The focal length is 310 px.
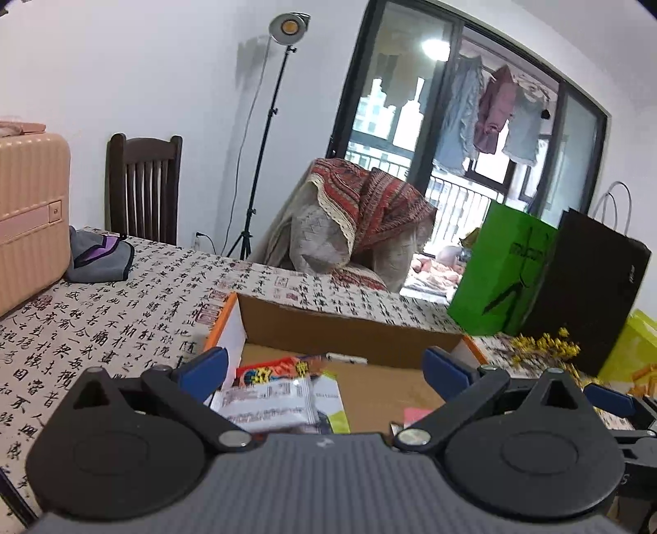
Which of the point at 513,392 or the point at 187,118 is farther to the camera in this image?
the point at 187,118

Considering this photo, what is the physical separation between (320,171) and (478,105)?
2.005 meters

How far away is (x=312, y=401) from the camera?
0.720 feet

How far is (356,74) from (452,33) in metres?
0.797

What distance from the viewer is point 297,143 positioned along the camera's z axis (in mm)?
1630

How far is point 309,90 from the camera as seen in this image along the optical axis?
1527 mm

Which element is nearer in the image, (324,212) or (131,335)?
(131,335)

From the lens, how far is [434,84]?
167.8cm

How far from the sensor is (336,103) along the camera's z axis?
5.434 feet

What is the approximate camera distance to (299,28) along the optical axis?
116.8 cm

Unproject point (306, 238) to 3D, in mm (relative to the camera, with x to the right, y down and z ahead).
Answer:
(-69, -127, 1082)

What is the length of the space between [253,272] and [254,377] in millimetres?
326

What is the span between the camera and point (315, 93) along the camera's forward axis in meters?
1.556

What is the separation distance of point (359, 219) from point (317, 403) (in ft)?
2.859

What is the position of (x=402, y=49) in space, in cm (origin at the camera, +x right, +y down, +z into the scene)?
(54.5, -158.9, 169.8)

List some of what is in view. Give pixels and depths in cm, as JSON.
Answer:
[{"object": "white snack packet", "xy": [267, 403], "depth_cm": 21.2}, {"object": "cardboard box", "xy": [349, 333], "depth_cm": 39.0}]

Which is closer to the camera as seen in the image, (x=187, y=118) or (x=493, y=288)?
(x=493, y=288)

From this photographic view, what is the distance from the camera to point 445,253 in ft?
11.716
